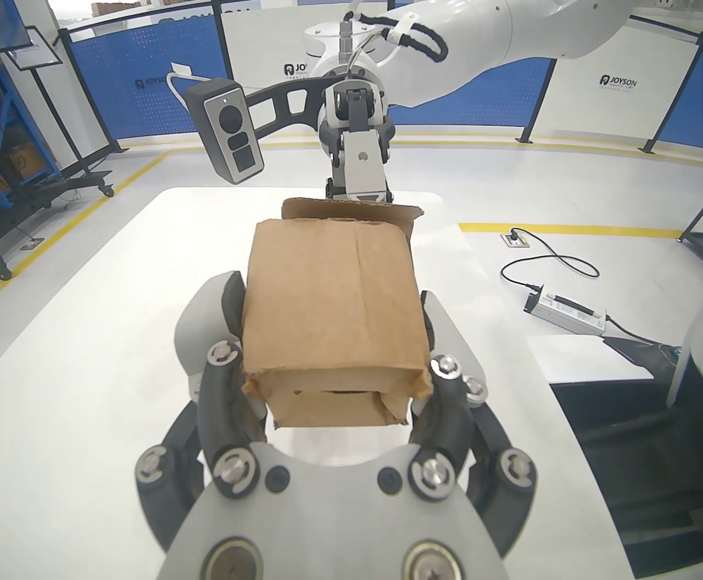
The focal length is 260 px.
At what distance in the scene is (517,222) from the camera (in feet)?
5.172

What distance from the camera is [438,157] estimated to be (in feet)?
7.719

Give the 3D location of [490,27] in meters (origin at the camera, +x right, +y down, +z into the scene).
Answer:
(0.147, -0.256, 0.227)

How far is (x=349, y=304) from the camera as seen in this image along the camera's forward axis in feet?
0.322

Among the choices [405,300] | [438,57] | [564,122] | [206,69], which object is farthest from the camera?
[564,122]

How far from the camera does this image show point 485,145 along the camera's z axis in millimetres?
2545

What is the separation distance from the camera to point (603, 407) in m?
0.487

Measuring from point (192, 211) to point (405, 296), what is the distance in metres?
0.511

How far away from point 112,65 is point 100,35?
28.0cm

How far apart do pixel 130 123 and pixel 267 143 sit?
1.484m

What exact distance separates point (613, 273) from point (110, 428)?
192.1 centimetres

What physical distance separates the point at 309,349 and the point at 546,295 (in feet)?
4.330

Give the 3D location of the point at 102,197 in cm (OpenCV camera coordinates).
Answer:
(-184.2, -77.6, 197.3)

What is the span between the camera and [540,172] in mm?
2071

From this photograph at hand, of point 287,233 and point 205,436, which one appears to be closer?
point 205,436

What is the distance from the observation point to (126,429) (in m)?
0.220

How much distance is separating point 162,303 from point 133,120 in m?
3.504

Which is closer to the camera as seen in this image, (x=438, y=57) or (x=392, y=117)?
(x=438, y=57)

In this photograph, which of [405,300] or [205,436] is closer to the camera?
[205,436]

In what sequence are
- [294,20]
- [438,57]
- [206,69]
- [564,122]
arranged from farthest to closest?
[564,122] > [206,69] > [294,20] > [438,57]

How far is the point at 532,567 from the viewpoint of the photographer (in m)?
0.156

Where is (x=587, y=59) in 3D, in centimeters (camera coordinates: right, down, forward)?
(231.2, -216.4, 209.5)

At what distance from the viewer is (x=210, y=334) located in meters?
0.090
